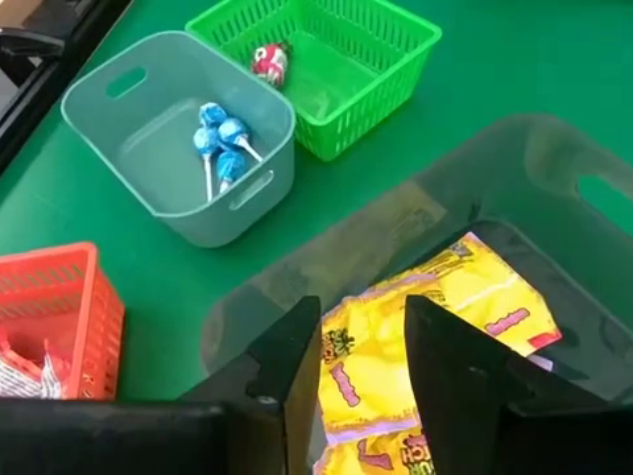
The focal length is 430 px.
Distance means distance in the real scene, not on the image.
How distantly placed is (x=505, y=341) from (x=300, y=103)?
0.227 metres

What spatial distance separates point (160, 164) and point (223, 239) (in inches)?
3.77

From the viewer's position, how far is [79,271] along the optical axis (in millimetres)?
236

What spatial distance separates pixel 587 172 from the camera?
20.1 cm

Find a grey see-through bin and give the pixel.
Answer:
(582,265)

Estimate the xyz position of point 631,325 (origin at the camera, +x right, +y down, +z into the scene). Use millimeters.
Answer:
(167, 47, 227)

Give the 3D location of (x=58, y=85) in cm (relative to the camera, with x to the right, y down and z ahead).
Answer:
(-23.0, -13.6, 37.4)

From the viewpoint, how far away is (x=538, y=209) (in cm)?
23.9

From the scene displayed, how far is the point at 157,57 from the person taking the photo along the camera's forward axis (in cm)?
31.2

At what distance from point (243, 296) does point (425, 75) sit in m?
0.247

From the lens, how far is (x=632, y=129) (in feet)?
0.958

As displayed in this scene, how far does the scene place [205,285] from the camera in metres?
0.269

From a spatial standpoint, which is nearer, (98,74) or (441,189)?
(441,189)

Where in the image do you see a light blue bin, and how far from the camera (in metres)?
[180, 132], 0.331 metres

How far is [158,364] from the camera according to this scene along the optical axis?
0.810 feet

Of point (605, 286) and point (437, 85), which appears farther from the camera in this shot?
point (437, 85)

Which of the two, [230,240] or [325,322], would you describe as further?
[230,240]

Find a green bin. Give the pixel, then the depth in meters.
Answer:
(318,60), 0.355 meters

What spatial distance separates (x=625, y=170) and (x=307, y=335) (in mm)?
179

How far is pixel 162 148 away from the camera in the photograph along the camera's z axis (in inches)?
12.81
